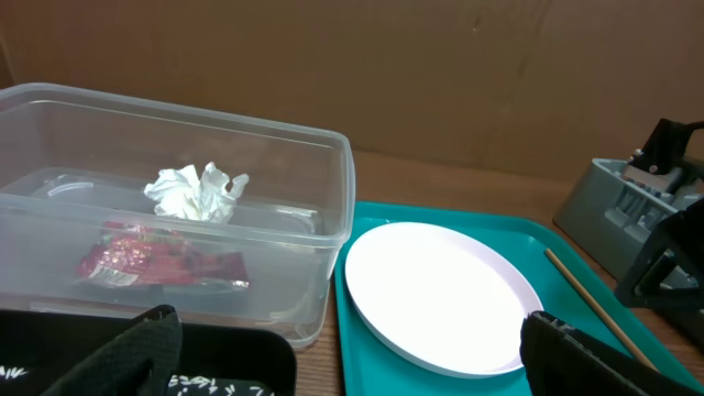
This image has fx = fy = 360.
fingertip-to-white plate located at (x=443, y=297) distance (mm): 264
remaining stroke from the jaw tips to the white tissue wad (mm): 222
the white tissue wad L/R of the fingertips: left
